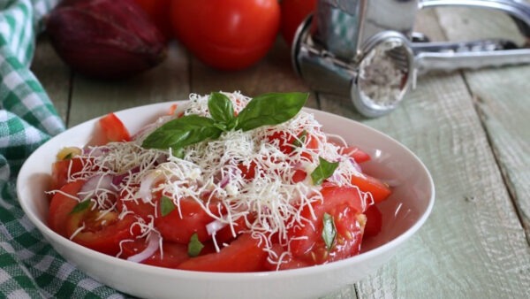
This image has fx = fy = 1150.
* **larger physical object the basil sprig seen at (226, 118) or the grated cheese seen at (223, 174):** grated cheese
* **distance from the basil sprig seen at (226, 118) to the grated cheese seen at (223, 174) (cm):** 4
